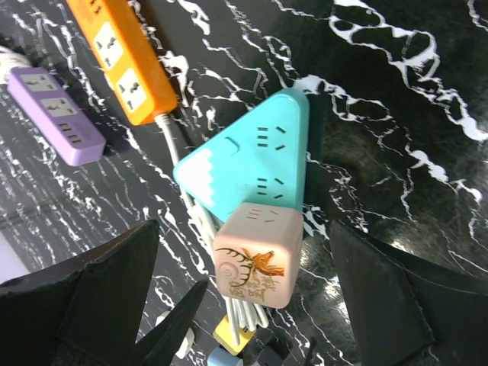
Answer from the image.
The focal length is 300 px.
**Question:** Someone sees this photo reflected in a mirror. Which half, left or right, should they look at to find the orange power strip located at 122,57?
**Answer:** right

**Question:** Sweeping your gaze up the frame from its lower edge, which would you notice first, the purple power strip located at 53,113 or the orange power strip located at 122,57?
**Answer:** the purple power strip

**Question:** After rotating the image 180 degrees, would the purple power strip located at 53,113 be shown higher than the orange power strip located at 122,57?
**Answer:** yes

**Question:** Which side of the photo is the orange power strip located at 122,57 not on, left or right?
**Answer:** right

